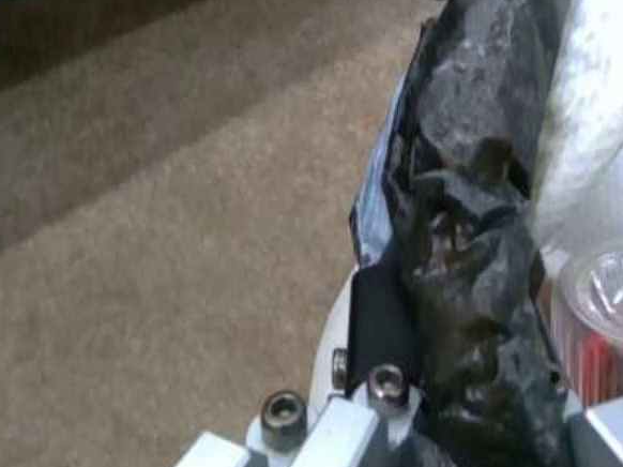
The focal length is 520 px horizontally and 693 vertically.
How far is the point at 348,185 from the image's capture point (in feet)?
1.680

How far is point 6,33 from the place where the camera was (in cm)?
54.8

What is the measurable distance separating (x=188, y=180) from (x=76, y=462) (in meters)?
0.198

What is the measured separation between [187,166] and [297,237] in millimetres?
113

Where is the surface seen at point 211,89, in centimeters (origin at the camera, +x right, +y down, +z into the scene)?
(-9.7, -10.7, 54.3)

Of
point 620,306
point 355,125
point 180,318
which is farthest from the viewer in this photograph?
point 355,125

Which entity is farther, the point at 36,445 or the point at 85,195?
the point at 85,195

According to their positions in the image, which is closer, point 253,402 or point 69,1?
point 253,402

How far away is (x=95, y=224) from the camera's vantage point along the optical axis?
47.3cm

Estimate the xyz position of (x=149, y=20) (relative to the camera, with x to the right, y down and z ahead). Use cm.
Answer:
(-16.4, -16.4, 57.2)

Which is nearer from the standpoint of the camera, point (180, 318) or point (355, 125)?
point (180, 318)

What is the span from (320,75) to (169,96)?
0.152m

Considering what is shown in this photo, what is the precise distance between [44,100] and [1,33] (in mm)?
76

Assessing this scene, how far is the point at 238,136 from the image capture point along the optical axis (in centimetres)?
52.4

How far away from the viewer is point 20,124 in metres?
0.508

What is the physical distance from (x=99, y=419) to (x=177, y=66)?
0.270 metres

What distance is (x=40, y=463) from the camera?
15.55 inches

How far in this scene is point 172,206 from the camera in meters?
0.487

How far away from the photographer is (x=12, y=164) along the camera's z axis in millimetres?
491

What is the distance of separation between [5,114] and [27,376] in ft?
0.636

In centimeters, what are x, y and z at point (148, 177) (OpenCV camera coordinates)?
(-14.5, -3.8, 49.7)

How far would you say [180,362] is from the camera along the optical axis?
43.0 cm

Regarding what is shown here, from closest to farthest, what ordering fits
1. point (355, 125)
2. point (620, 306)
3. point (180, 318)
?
1. point (620, 306)
2. point (180, 318)
3. point (355, 125)
